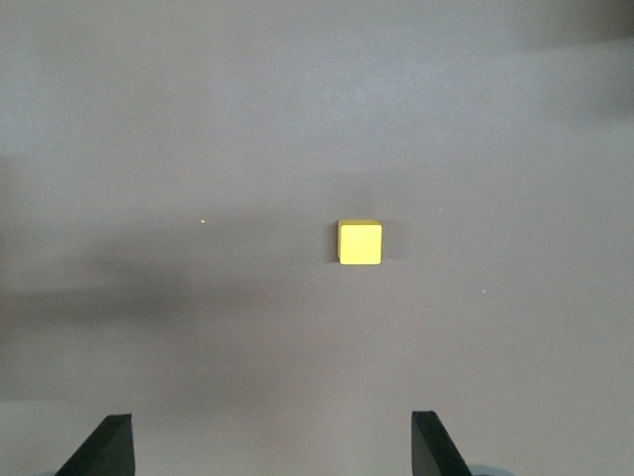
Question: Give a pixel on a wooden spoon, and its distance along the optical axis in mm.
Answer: There isn't a wooden spoon in this view.

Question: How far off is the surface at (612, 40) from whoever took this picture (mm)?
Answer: Approx. 590 millimeters.

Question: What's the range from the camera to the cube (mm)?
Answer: Approx. 585 millimeters.

